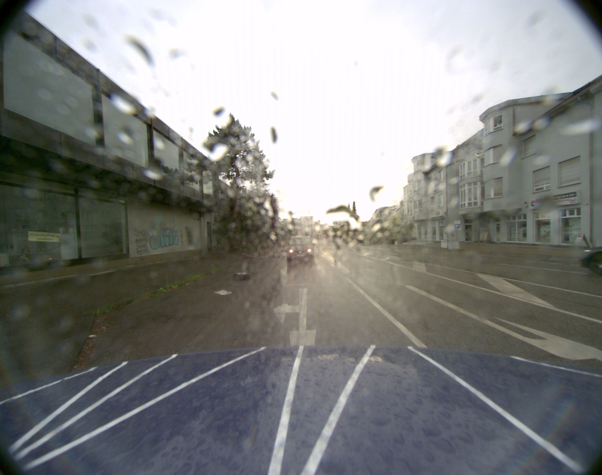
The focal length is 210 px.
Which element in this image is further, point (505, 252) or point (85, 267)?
point (505, 252)

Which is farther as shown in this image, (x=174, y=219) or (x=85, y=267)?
(x=174, y=219)

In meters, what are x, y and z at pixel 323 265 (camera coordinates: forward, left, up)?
(12.43, -1.23, -1.49)

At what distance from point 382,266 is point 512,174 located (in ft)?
53.2

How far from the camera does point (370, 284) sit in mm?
7326

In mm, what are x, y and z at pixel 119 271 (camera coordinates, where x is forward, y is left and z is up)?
(9473, 8191, -1408)

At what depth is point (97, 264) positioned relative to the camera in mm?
8397

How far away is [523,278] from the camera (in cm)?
723

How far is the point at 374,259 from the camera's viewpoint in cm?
1410

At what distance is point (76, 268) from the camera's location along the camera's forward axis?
303 inches

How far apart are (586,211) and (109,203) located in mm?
27445

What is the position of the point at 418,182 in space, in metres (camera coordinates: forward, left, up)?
(29.80, -16.36, 8.08)

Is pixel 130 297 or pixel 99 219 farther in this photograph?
pixel 99 219

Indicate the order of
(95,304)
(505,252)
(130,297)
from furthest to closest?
(505,252), (130,297), (95,304)

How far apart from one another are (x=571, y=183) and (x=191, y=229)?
26.1m

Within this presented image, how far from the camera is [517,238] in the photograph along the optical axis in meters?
18.4

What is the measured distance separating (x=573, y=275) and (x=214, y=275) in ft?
45.2

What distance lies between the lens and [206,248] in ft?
57.6

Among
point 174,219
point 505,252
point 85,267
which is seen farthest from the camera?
point 505,252

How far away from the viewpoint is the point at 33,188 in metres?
7.67

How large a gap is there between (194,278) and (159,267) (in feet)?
13.7

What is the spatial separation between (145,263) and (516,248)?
25.7 metres

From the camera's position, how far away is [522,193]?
17508 millimetres
